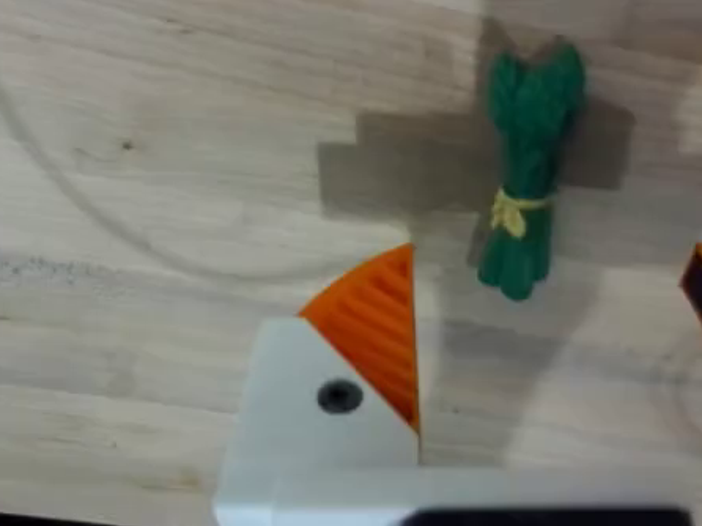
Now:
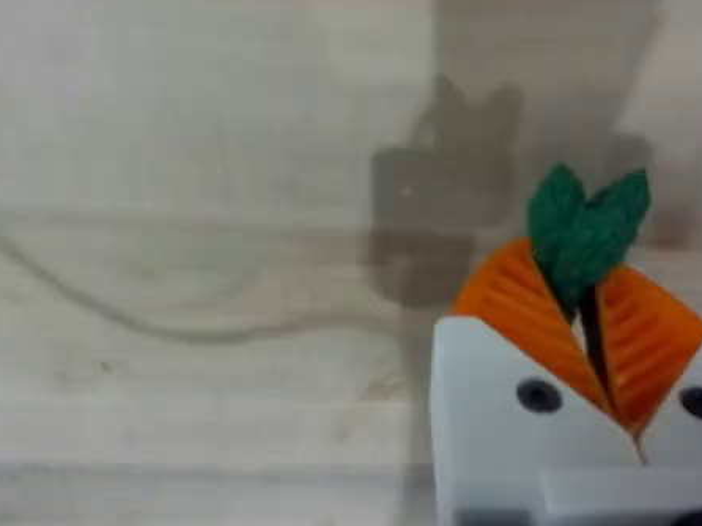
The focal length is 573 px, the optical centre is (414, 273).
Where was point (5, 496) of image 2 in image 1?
[9, 288]
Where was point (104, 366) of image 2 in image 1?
[125, 145]
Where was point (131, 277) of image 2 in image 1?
[163, 36]
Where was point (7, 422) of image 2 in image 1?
[16, 200]
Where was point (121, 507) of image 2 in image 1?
[129, 319]
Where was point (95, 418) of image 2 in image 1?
[110, 207]
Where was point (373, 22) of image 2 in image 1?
out of view
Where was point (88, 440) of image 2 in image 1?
[101, 233]
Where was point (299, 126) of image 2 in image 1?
out of view
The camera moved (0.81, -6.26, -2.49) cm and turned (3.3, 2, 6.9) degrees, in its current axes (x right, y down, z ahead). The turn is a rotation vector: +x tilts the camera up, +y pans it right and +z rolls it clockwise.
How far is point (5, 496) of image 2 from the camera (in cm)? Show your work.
In image 1: (9, 288)
Lens distortion: small
With the camera's turn undone = (9, 288) rotated by (-3.3, -2, -6.9) degrees = (-17, 373)
Disparity in y = 373 - 496 = -123 px
Pixels from centre = 373 - 273 = 100 px
Depth = (focal length * move down - pixels from centre * move ahead) / disparity = (573 * (-6.26) - 100 * (-2.49)) / (-123) = (-3586.98 - (-249)) / (-123) = -3337.98 / (-123) = 27.1 cm
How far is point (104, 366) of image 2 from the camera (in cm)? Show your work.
In image 1: (125, 145)
Lens distortion: small
With the camera's turn undone = (125, 145) rotated by (-3.3, -2, -6.9) degrees = (91, 214)
Disparity in y = 214 - 366 = -152 px
Pixels from centre = 214 - 273 = -59 px
Depth = (focal length * move down - pixels from centre * move ahead) / disparity = (573 * (-6.26) - (-59) * (-2.49)) / (-152) = (-3586.98 - 146.91) / (-152) = -3733.89 / (-152) = 24.6 cm
